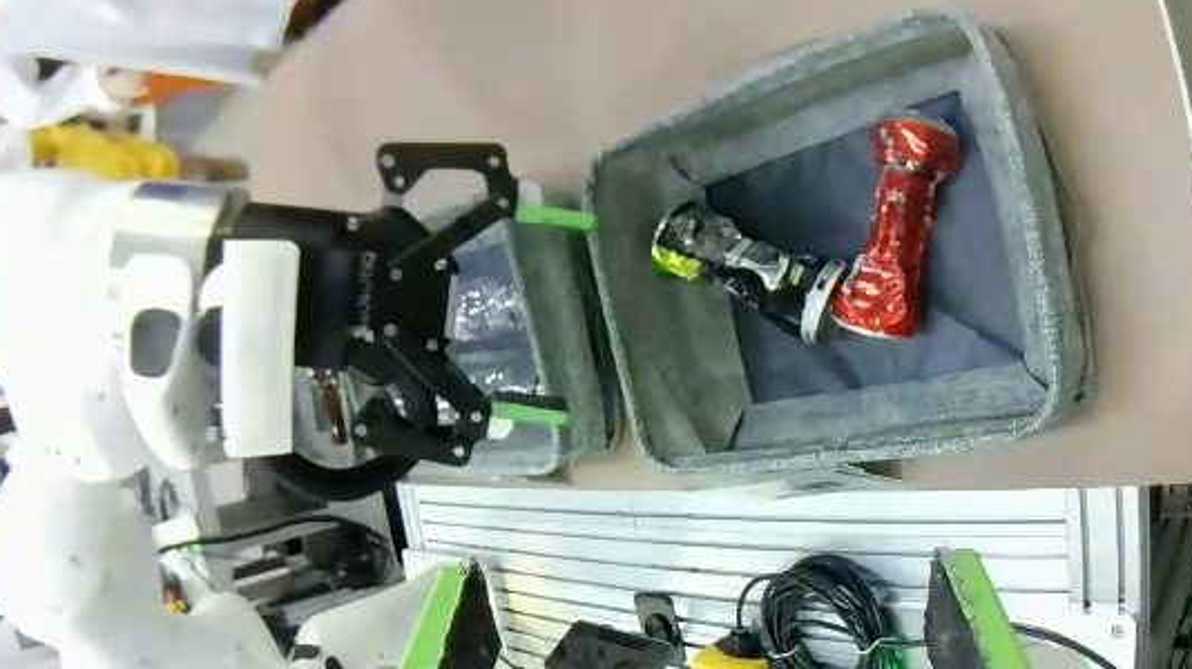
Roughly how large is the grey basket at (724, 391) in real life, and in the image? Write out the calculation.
True span ≈ 22.7 cm
Opposite edges: (787, 53), (877, 458)
Apparent span = sqrt((877 - 787)^2 + (458 - 53)^2) = 415 px
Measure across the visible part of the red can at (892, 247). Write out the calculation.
True span ≈ 12.8 cm
Opposite edges: (872, 336), (923, 116)
Apparent span = sqrt((923 - 872)^2 + (336 - 116)^2) = 226 px
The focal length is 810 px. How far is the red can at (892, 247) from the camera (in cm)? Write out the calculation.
Distance from the camera = focal length * true span / apparent span = 810 * 12.8 / 226 = 45.9 cm
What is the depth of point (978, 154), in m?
0.438
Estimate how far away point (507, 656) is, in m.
1.086
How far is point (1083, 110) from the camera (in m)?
0.401
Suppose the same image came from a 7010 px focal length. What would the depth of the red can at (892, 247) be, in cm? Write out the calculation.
Distance from the camera = focal length * true span / apparent span = 7010 * 12.8 / 226 = 397.0 cm
